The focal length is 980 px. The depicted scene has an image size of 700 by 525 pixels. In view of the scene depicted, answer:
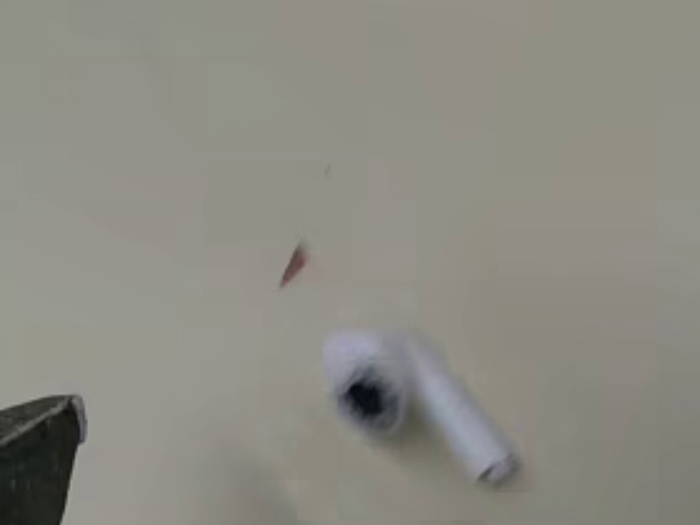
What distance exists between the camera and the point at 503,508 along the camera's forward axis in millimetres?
144

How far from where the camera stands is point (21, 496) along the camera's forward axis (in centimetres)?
8.4

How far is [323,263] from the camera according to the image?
16.3 cm

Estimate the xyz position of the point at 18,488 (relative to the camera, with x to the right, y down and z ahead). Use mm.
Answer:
(-29, 20, 84)

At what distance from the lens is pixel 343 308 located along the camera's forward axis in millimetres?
160

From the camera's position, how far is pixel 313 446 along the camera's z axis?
0.151m

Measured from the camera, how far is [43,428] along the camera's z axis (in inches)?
3.63

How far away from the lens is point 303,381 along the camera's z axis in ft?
0.510

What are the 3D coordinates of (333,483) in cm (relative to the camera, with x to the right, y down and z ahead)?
(-0.3, 3.4, 14.9)

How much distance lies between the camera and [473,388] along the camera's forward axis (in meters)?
0.152

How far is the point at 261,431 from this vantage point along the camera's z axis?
152 millimetres
